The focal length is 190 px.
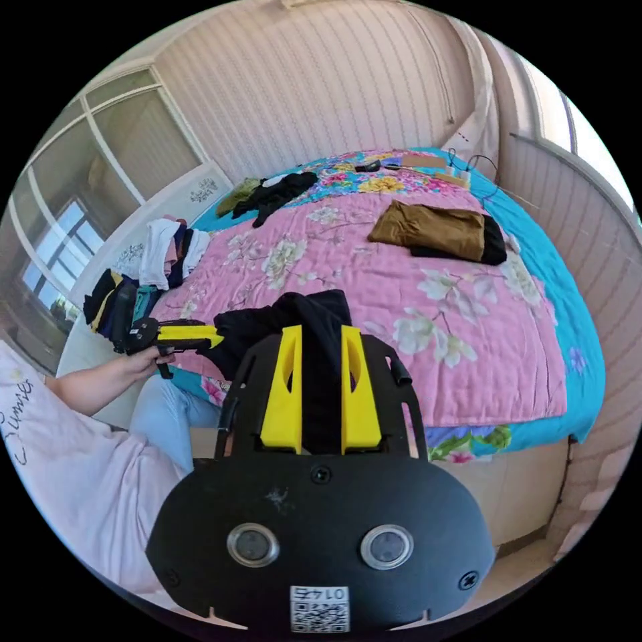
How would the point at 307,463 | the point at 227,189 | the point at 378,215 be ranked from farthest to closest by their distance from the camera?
the point at 227,189 > the point at 378,215 > the point at 307,463

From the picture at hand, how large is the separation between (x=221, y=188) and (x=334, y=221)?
67.85 inches

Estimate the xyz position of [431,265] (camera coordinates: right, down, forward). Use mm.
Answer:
(256, -147, 383)

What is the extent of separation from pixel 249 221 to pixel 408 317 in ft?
2.98

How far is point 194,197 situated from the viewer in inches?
47.69

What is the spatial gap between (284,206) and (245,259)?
0.39 m

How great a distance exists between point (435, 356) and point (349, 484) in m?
0.30

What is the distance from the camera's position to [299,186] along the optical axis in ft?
2.75

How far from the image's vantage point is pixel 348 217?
571 millimetres

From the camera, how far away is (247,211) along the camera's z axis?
0.96m

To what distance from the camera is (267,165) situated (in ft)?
4.54

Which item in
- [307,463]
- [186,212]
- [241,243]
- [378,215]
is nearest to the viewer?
[307,463]

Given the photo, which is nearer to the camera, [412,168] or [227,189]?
[412,168]

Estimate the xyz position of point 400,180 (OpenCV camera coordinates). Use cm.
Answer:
(36.2, -68.8, 67.2)

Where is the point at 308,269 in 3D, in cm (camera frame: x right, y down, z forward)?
(-3.8, -15.5, 48.8)

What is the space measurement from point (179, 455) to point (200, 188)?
6.562 feet

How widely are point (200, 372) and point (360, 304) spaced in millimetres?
447

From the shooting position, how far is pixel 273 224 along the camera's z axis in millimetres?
712

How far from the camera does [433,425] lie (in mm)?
237

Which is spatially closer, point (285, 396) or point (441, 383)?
point (285, 396)

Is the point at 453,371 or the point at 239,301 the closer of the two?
the point at 453,371

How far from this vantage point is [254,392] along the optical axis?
7.5cm

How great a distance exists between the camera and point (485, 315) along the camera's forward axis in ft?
0.93
